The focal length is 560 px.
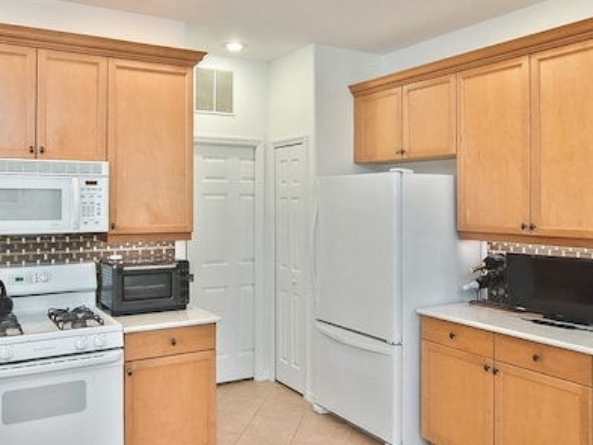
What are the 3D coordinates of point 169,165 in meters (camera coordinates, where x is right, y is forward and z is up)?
(-0.75, 3.21, 0.34)

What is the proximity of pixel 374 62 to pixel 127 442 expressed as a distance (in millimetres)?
3293

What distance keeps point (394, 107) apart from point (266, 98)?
3.84ft

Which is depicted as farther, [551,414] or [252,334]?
[252,334]

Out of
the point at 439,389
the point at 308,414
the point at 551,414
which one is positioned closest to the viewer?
the point at 551,414

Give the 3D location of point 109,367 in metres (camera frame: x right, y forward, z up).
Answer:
(-0.92, 2.67, -0.71)

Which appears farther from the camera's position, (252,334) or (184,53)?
(252,334)

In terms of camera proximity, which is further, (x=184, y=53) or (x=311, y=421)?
(x=311, y=421)

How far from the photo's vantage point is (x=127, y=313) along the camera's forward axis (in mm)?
2979

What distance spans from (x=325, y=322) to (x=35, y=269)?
1.96 metres

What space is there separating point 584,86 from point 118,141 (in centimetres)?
247

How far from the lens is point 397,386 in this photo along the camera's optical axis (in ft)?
11.2

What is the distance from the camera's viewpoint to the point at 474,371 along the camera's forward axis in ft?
10.4

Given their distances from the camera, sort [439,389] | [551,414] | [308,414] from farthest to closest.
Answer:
[308,414], [439,389], [551,414]

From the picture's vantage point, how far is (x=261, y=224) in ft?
15.5

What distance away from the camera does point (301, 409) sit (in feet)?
13.6

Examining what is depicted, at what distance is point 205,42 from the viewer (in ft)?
13.1

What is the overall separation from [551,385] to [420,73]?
80.9 inches

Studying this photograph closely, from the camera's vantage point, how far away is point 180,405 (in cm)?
295

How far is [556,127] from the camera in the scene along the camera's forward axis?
10.1 ft

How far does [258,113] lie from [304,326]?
1.78m

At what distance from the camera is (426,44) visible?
13.6 feet

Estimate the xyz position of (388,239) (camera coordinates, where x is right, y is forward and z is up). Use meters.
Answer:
(0.54, 3.42, -0.10)
